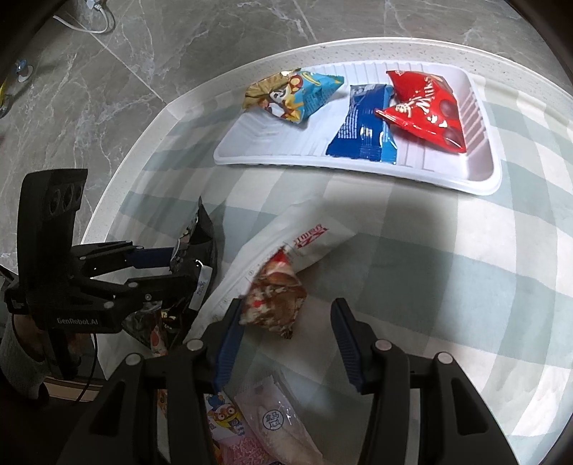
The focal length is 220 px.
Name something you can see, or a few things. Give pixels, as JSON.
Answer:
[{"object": "brown-and-red packet", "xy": [276, 304]}]

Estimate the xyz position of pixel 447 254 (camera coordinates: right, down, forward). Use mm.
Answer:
(105, 5, 116)

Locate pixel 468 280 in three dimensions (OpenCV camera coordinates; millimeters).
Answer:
(116, 22, 104)

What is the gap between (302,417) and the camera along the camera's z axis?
0.378 feet

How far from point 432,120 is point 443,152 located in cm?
3.5

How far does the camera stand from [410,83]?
135 mm

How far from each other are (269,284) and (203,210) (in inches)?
4.47

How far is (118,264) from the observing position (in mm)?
163

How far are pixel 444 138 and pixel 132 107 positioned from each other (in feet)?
2.122

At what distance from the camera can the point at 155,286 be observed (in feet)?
0.435

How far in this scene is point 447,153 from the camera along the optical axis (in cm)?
13.8

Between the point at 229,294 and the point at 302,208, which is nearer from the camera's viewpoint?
the point at 229,294

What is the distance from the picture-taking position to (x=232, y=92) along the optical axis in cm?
34.7

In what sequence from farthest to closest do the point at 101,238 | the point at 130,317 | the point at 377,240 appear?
the point at 101,238
the point at 130,317
the point at 377,240

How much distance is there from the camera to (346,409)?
0.352 feet

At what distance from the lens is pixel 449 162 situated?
0.443ft

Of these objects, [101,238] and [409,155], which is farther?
[101,238]

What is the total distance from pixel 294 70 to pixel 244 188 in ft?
0.537
